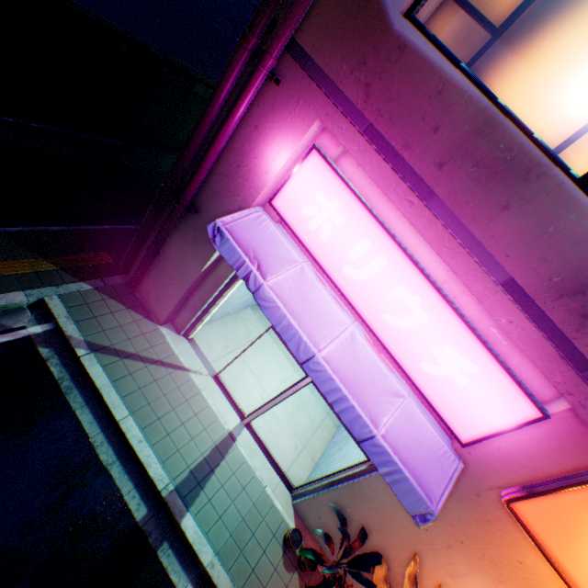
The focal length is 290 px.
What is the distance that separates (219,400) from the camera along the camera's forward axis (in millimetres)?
6629

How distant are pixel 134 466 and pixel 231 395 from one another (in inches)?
88.0

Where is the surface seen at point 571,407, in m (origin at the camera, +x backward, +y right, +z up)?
(-3.32, 3.14, -1.28)

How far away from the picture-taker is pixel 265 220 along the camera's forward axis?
4.96 m

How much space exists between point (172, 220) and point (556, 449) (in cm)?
665

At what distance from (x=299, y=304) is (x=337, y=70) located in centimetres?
318

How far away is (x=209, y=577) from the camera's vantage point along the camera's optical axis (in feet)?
15.4

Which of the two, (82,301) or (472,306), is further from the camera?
(82,301)

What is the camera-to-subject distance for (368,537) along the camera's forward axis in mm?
5469

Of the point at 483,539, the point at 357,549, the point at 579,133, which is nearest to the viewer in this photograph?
the point at 579,133

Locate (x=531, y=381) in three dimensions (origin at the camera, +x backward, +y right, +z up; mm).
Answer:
(-3912, 3160, -1168)

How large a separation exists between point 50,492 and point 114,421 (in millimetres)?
1184

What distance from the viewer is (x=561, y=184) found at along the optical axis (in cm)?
297

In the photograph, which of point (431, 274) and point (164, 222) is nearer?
point (431, 274)

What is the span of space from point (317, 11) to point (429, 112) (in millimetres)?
1999

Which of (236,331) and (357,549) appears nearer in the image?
(357,549)

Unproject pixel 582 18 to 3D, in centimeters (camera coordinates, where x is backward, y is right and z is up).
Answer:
(-309, 303, 289)

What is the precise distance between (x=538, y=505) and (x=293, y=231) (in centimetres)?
497

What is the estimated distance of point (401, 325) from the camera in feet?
13.6

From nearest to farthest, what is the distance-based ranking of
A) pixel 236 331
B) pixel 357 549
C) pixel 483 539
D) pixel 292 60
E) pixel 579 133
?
pixel 579 133 → pixel 292 60 → pixel 483 539 → pixel 357 549 → pixel 236 331

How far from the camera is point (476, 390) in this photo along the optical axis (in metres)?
3.84

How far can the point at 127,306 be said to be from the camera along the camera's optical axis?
6.54 metres

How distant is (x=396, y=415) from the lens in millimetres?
4215
